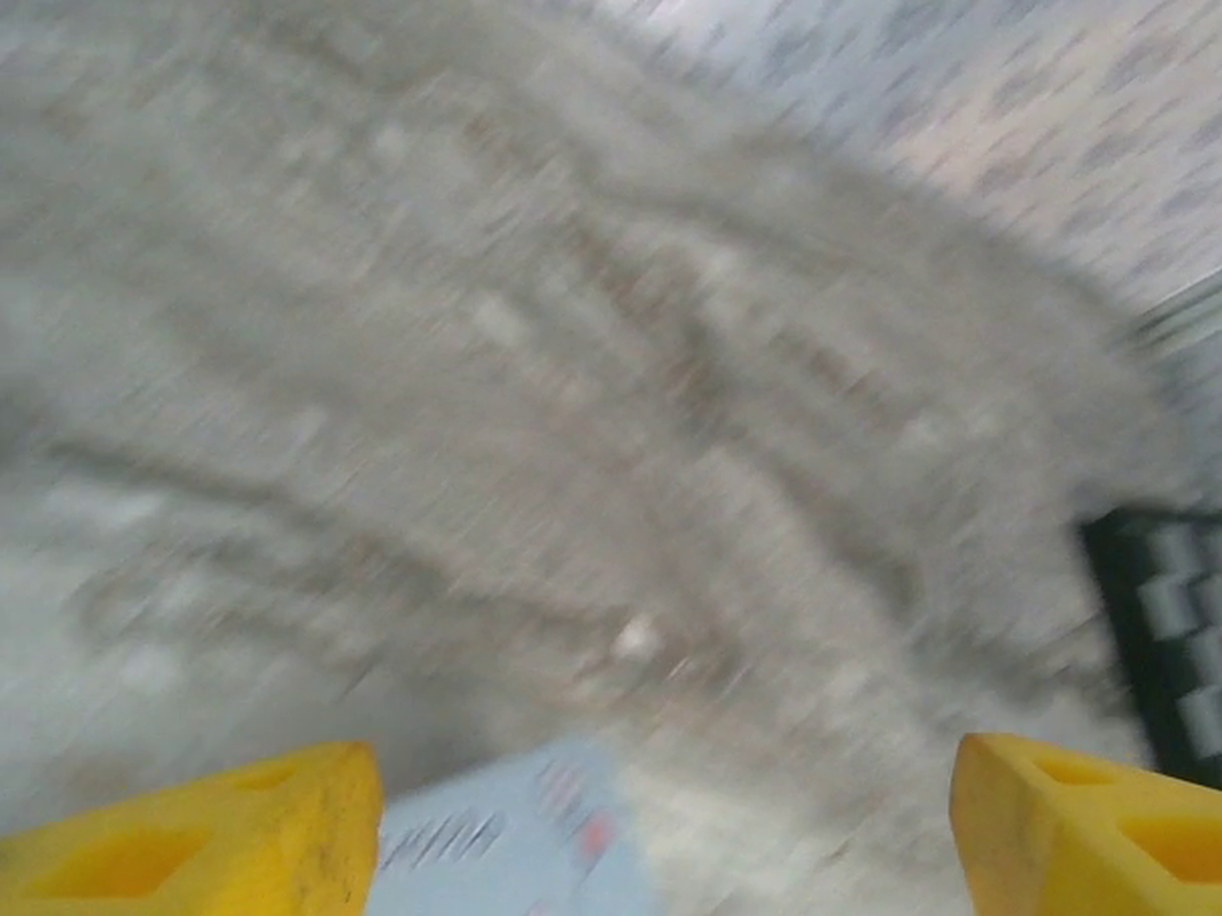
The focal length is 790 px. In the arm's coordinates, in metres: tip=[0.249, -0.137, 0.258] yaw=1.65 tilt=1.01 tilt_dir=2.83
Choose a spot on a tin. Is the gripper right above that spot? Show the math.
Tin: pixel (512, 866)
Spot straight below the gripper: (317, 838)
Error right in the picture ~ 0.047 m
Error up in the picture ~ -0.009 m
Picture right, in the arm's axes = (cos(yaw), sin(yaw)) = (cos(1.65), sin(1.65)) = (-0.079, 0.997)
Picture up, in the arm's axes = (-sin(yaw), cos(yaw)) = (-0.997, -0.079)
Move = error right * picture right + error up * picture up = 0.047 * (-0.079, 0.997) + (-0.009) * (-0.997, -0.079) = (0.005, 0.048) m
New position = tip + move = (0.249, -0.137) + (0.005, 0.048) = (0.254, -0.089) m
Distance to move = sqrt(0.005**2 + 0.048**2) = 0.048 m
Lined up (within 0.02 m)? 0.048 >= 0.02, so no
